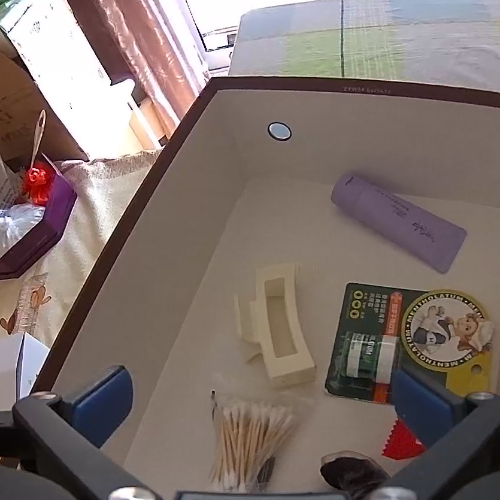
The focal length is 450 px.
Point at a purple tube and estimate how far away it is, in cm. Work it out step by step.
Location: (399, 229)
Endpoints: (333, 190), (457, 253)
Span in the image = sqrt((457 - 333)**2 + (253 - 190)**2) = 139 px
Real span ~ 11.2 cm
Distance from the camera = focal length * real span / span in the image = 450 * 11.2 / 139 = 36.3 cm
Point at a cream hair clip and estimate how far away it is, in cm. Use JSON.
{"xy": [276, 328], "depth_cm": 30.8}
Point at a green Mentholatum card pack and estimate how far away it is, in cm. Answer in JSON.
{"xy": [411, 337], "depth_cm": 30.1}
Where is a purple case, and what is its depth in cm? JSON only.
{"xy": [27, 241], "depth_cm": 82.2}
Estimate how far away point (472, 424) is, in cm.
7.9
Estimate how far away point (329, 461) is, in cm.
26.2
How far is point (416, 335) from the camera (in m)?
0.300
